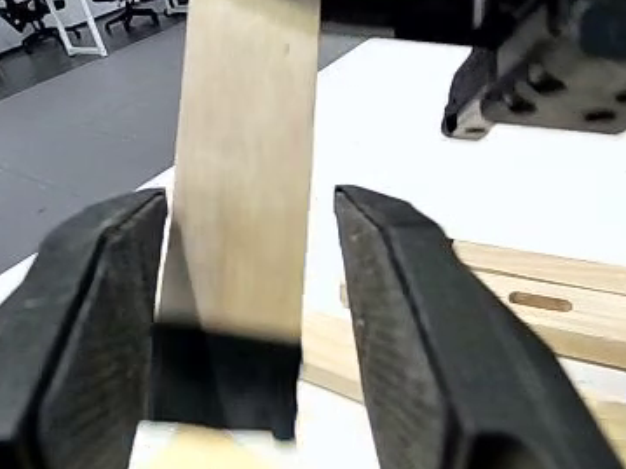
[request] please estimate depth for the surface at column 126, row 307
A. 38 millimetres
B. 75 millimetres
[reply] B
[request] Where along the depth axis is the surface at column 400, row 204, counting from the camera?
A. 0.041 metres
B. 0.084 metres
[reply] B
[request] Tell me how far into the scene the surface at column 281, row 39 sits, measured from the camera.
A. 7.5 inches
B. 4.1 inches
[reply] B
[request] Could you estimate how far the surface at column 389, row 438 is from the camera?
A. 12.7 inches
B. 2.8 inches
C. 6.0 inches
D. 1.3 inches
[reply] B
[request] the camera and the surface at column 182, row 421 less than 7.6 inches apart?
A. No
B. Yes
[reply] B
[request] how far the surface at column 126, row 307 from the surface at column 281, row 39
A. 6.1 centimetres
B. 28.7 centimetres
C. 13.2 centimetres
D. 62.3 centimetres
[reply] A
